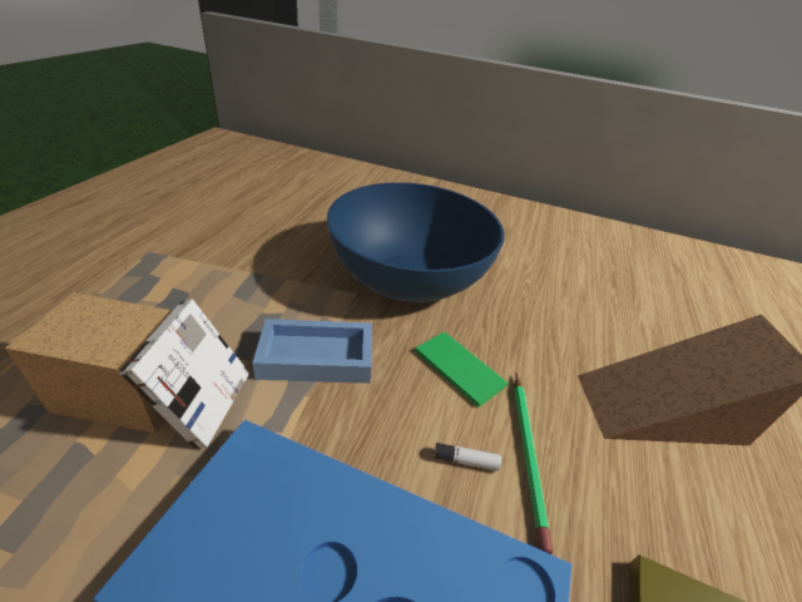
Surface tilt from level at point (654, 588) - 0 degrees
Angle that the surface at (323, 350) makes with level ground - 0 degrees
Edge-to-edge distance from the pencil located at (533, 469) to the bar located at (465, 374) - 0.005m
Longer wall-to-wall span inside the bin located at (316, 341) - 0.074m
